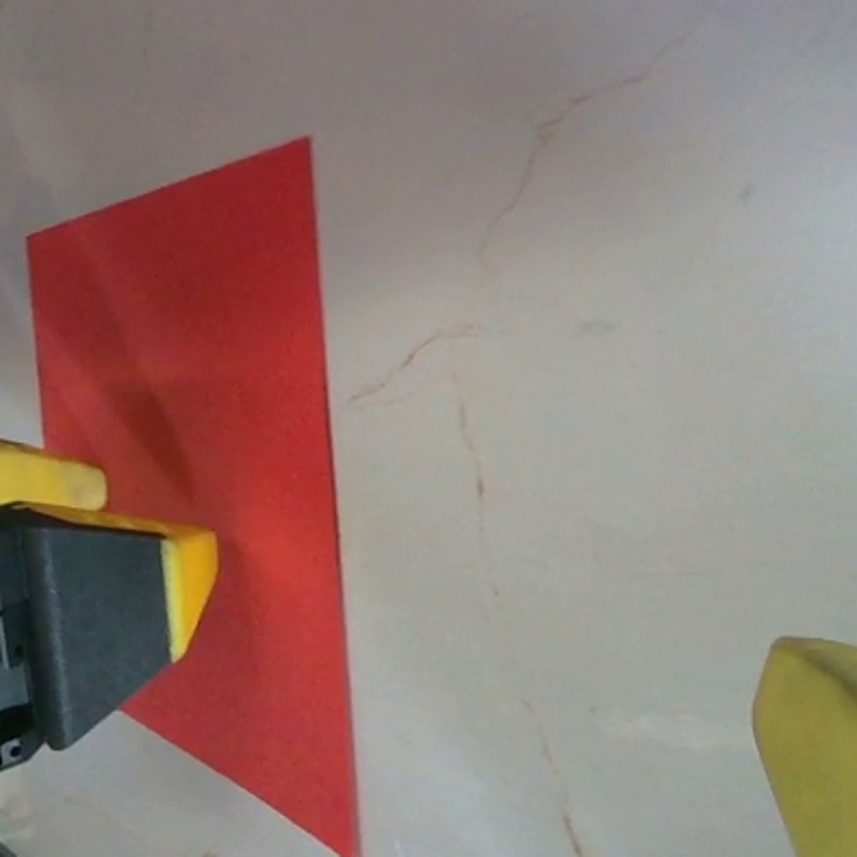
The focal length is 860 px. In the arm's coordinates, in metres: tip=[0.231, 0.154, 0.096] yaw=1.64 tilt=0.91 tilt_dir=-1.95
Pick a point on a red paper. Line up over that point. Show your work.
Red paper: pixel (176, 298)
Where the gripper would land: (706, 531)
Gap right in the picture ≈ -0.178 m
Gap up in the picture ≈ 0.037 m
Picture right, in the arm's axes = (cos(yaw), sin(yaw)) = (cos(1.64), sin(1.64)) = (-0.069, 0.998)
Picture up, in the arm's axes = (-sin(yaw), cos(yaw)) = (-0.998, -0.069)
Move = gap right · picture right + gap up · picture up = -0.178 · (-0.069, 0.998) + 0.037 · (-0.998, -0.069) = (-0.025, -0.180) m
Goal = tip + move = (0.231, 0.154) + (-0.025, -0.180) = (0.206, -0.026) m
Distance to move = √((-0.025)² + (-0.180)²) = 0.182 m
Already lined up (within 0.02 m)? 0.182 ≥ 0.02, so no
